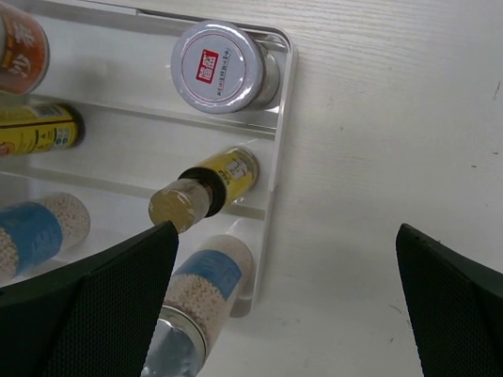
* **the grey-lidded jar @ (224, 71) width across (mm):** 60
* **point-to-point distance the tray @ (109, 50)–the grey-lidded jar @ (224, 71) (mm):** 170
